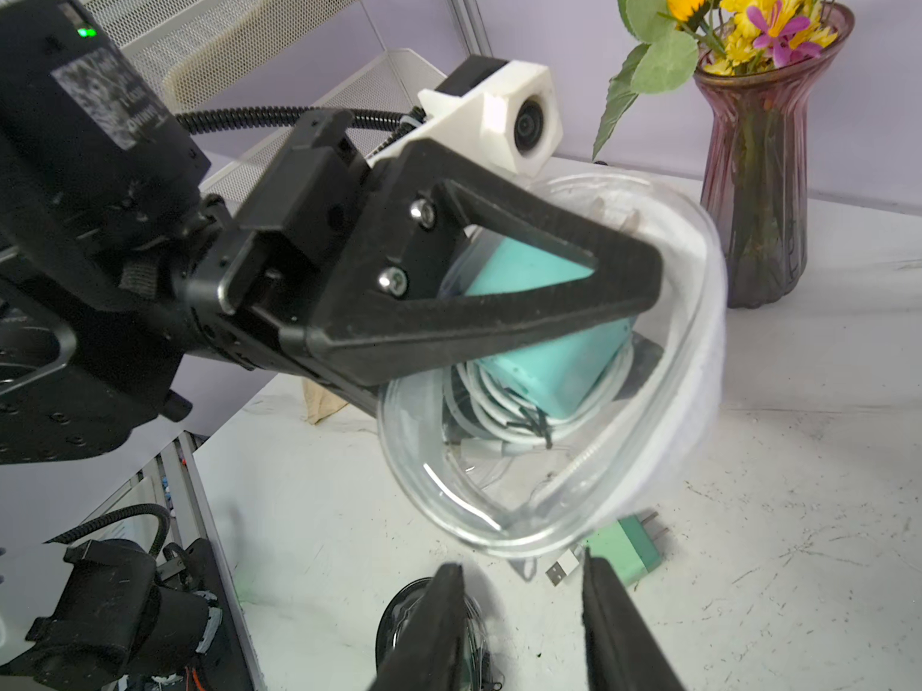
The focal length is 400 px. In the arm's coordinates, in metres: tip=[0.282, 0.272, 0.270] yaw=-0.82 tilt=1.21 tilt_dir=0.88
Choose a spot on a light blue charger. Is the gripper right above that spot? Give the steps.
Light blue charger: pixel (551, 371)
Going straight down, the gripper lands at: (520, 582)
Offset right in the picture ≈ 0.016 m
Offset up in the picture ≈ 0.039 m
Picture right, in the arm's axes = (cos(yaw), sin(yaw)) = (cos(-0.82), sin(-0.82)) = (0.682, -0.731)
Picture up, in the arm's axes = (-sin(yaw), cos(yaw)) = (0.731, 0.682)
Move = offset right * picture right + offset up * picture up = 0.016 * (0.682, -0.731) + 0.039 * (0.731, 0.682) = (0.039, 0.015) m
Target = tip + move = (0.282, 0.272) + (0.039, 0.015) = (0.321, 0.287) m
Length of the move = sqrt(0.039^2 + 0.015^2) = 0.042 m
Lined up (within 0.02 m)? 0.042 >= 0.02, so no
